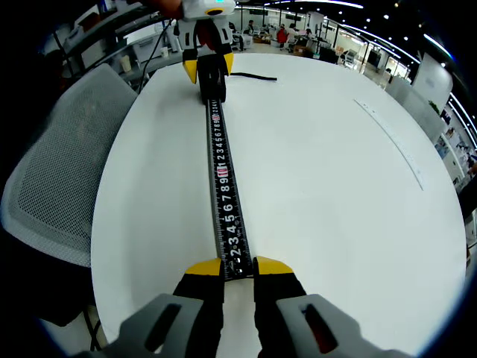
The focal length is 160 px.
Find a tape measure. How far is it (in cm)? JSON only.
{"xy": [231, 236], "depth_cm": 12.5}
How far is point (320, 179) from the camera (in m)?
0.172
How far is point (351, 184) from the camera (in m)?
0.169
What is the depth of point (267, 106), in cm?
25.0
